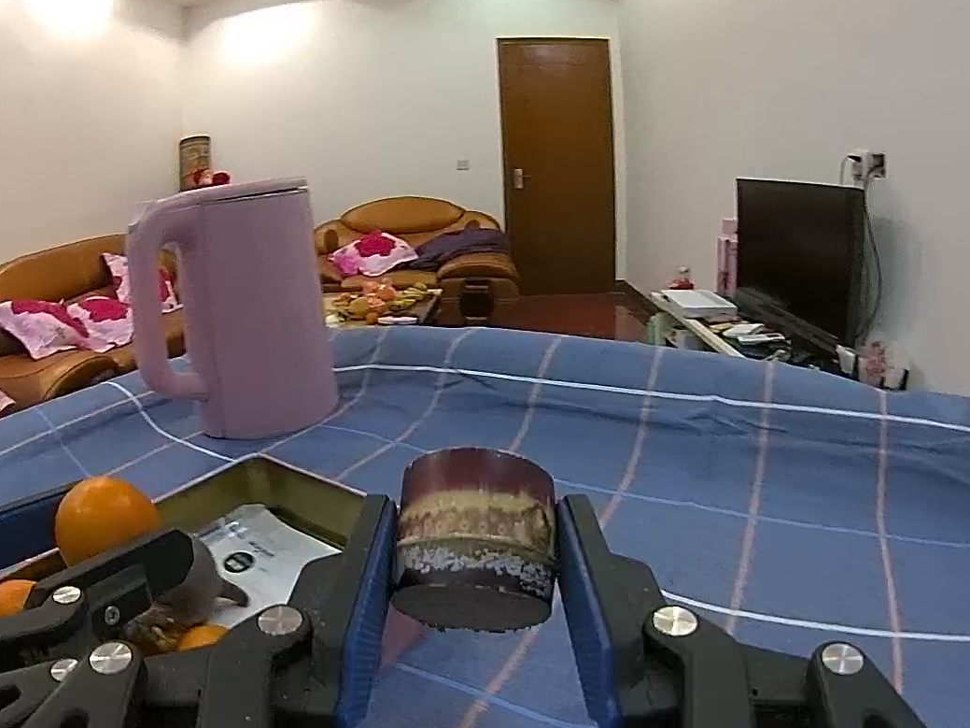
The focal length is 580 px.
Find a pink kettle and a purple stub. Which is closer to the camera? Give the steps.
Pink kettle: at (243, 239), depth ≈ 42.9 cm
Purple stub: at (476, 560), depth ≈ 9.9 cm
Comparison: 9.9 < 42.9
Closer: purple stub
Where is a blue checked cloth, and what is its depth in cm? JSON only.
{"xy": [938, 530], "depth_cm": 26.1}
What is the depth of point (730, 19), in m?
2.055
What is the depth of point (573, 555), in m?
0.097
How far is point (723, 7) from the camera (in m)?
2.098
